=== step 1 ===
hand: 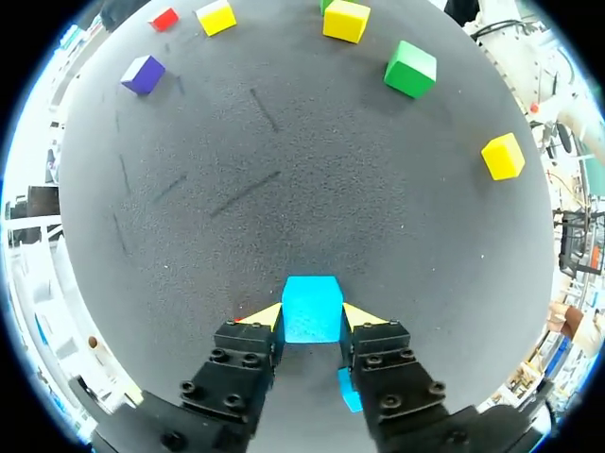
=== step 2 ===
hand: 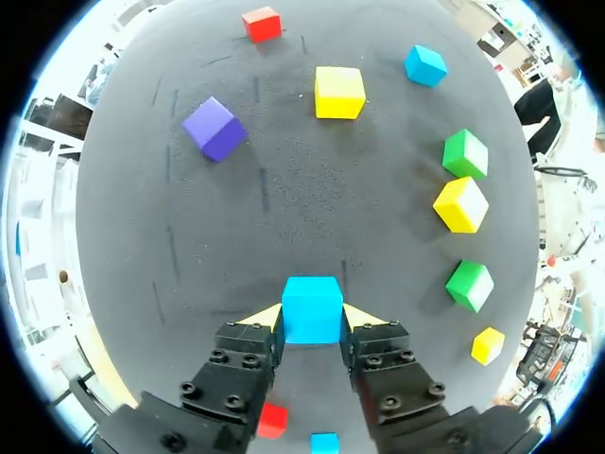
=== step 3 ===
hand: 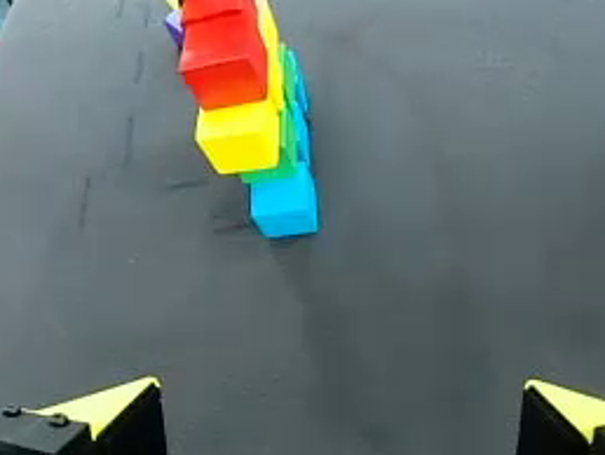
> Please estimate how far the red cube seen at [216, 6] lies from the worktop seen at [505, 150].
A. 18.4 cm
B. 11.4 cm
A.
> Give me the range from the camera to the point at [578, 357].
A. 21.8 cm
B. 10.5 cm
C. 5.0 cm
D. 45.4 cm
A.
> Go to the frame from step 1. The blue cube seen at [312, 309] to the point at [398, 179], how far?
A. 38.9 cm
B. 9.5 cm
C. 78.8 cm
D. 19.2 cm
B.
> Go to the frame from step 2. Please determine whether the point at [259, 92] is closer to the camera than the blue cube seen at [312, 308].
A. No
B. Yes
A.
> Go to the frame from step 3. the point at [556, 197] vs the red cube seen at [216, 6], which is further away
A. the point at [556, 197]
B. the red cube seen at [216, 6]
A.
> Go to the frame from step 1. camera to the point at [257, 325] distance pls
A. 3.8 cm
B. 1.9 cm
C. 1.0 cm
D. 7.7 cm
D.
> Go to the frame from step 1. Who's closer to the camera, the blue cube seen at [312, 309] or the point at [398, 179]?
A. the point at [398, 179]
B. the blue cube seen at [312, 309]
B.
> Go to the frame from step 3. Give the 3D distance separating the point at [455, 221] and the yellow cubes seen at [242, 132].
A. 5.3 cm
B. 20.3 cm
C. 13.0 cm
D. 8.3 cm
C.
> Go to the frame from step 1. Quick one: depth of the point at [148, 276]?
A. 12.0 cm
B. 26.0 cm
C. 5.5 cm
A.
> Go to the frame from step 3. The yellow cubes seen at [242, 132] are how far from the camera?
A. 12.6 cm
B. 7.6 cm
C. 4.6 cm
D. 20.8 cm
D.
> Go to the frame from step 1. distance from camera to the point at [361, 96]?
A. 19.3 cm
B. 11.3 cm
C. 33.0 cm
B.
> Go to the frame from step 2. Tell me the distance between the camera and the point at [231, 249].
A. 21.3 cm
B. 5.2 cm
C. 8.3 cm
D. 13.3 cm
D.
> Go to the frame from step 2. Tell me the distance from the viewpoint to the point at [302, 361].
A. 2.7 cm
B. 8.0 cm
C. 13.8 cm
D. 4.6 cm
C.
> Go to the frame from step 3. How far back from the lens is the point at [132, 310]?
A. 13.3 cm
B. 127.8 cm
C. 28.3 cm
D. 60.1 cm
C.
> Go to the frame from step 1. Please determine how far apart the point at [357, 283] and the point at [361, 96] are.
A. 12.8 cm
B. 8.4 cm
A.
